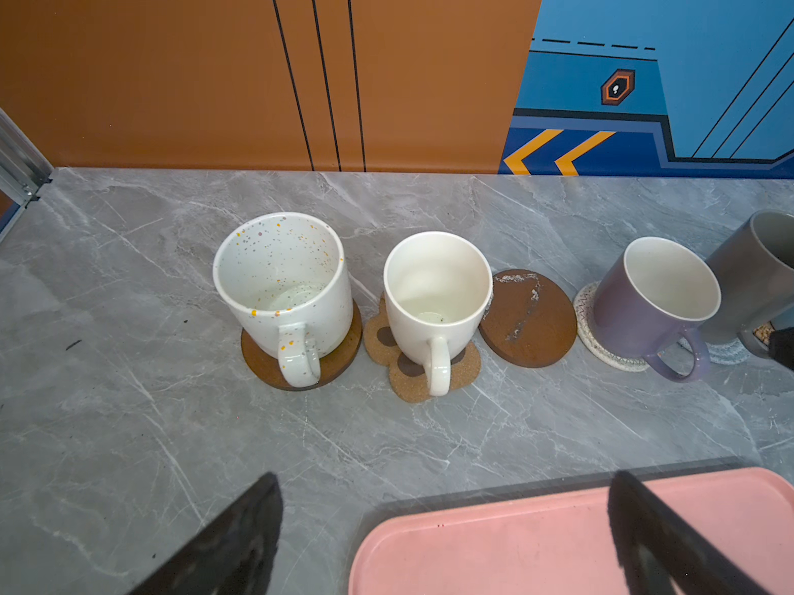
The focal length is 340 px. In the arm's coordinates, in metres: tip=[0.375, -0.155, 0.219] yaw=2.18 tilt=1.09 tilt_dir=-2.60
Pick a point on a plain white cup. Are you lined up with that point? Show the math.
Plain white cup: at (436, 269)
Going straight down, the gripper lands at: (408, 537)
Gap right in the image ~ 0.010 m
Gap up in the image ~ 0.181 m
Image right, in the arm's axes = (cos(yaw), sin(yaw)) = (cos(2.18), sin(2.18)) = (-0.572, 0.820)
Image up, in the arm's axes = (-sin(yaw), cos(yaw)) = (-0.820, -0.572)
Move = gap right * image right + gap up * image up = 0.010 * (-0.572, 0.820) + 0.181 * (-0.820, -0.572) = (-0.154, -0.095) m
Goal = tip + move = (0.375, -0.155) + (-0.154, -0.095) = (0.221, -0.250) m
Length of the move = sqrt((-0.154)**2 + (-0.095)**2) = 0.181 m
Lined up (within 0.02 m)? 0.181 >= 0.02, so no
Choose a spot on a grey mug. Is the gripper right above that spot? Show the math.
Grey mug: at (754, 273)
Going straight down, the gripper lands at: (408, 537)
Gap right in the image ~ 0.295 m
Gap up in the image ~ 0.182 m
Image right, in the arm's axes = (cos(yaw), sin(yaw)) = (cos(2.18), sin(2.18)) = (-0.572, 0.820)
Image up, in the arm's axes = (-sin(yaw), cos(yaw)) = (-0.820, -0.572)
Move = gap right * image right + gap up * image up = 0.295 * (-0.572, 0.820) + 0.182 * (-0.820, -0.572) = (-0.318, 0.138) m
Goal = tip + move = (0.375, -0.155) + (-0.318, 0.138) = (0.057, -0.017) m
Length of the move = sqrt((-0.318)**2 + 0.138**2) = 0.347 m
Lined up (within 0.02 m)? 0.347 >= 0.02, so no
